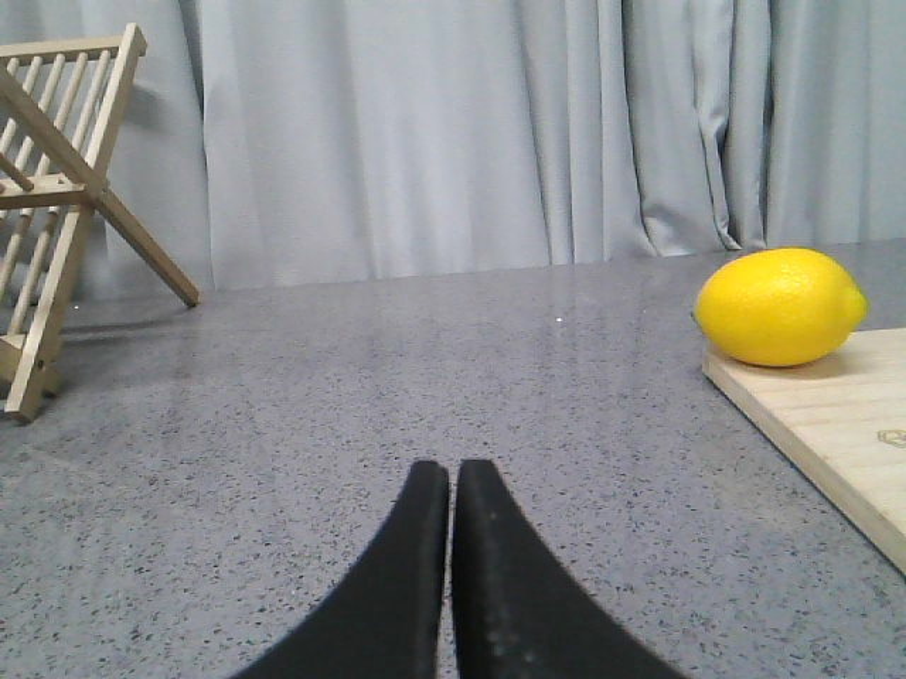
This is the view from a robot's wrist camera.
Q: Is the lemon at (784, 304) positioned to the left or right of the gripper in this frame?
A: right
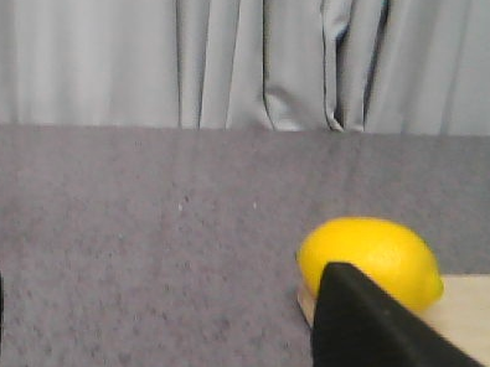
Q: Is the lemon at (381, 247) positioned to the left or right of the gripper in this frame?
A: right
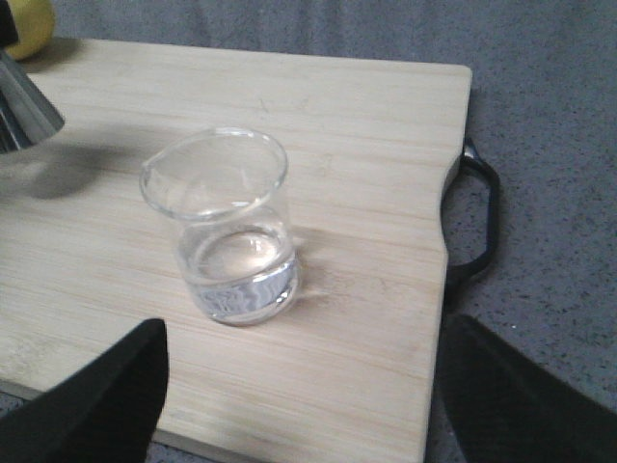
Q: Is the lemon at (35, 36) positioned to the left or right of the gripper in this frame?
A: left
